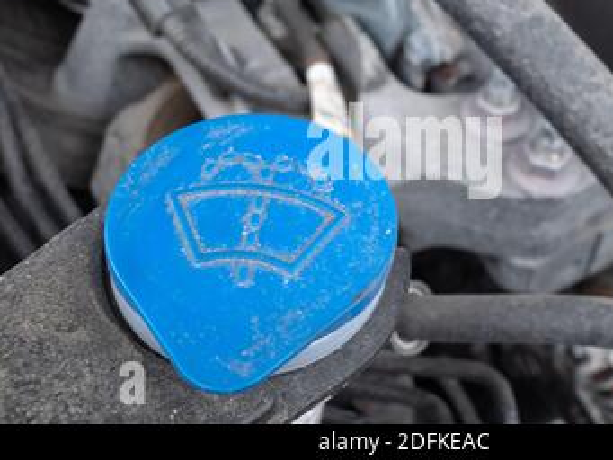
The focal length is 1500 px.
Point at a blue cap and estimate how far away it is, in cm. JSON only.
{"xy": [248, 245], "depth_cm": 28.5}
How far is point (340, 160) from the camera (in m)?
0.30
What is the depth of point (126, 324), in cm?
28.9
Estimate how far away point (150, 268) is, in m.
0.28
